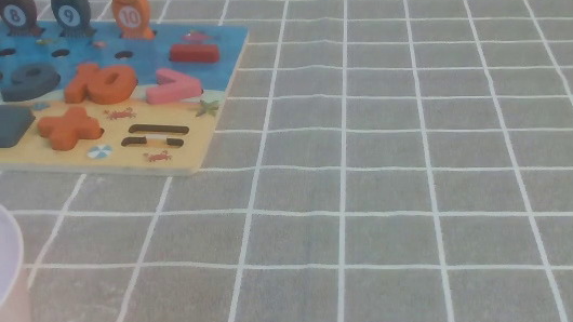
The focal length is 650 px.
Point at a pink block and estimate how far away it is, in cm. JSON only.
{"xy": [176, 85], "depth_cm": 42.8}
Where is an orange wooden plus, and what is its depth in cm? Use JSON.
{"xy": [63, 130], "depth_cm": 38.5}
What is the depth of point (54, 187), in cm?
35.5
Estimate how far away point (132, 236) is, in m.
0.329
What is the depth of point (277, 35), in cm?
50.1
